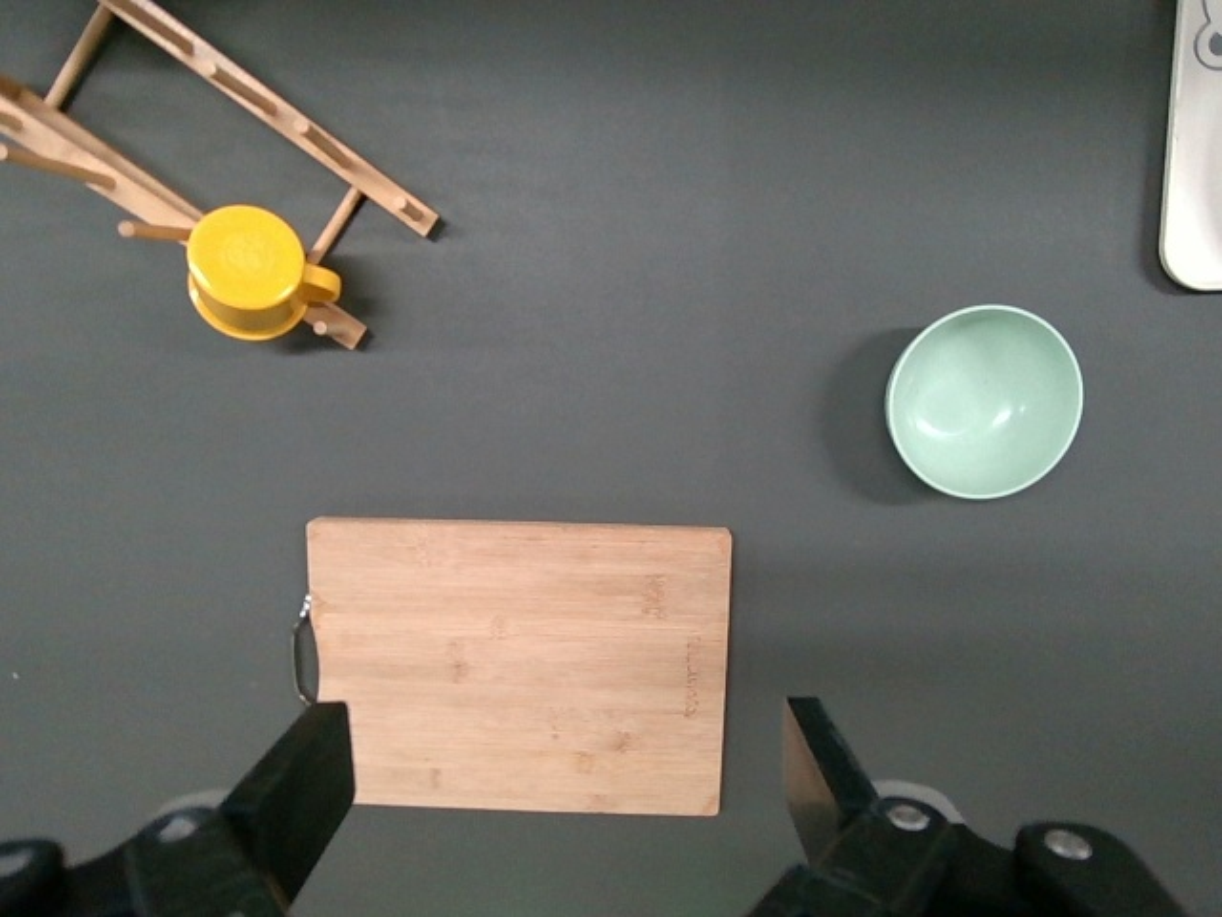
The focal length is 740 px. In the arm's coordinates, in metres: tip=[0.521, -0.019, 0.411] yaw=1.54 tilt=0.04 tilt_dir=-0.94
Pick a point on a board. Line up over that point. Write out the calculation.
Board: at (520, 660)
Going straight down, the gripper lands at: (622, 485)
Error right in the image ≈ -0.082 m
Error up in the image ≈ -0.137 m
Image right, in the arm's axes = (cos(yaw), sin(yaw)) = (cos(1.54), sin(1.54)) = (0.031, 1.000)
Image up, in the arm's axes = (-sin(yaw), cos(yaw)) = (-1.000, 0.031)
Move = error right × image right + error up × image up = -0.082 × (0.031, 1.000) + (-0.137) × (-1.000, 0.031) = (0.134, -0.086) m
New position = tip + move = (0.521, -0.019) + (0.134, -0.086) = (0.655, -0.105) m
Length of the move = √(0.134² + (-0.086)²) = 0.159 m
Lined up to begin with (within 0.02 m)? 0.159 ≥ 0.02, so no
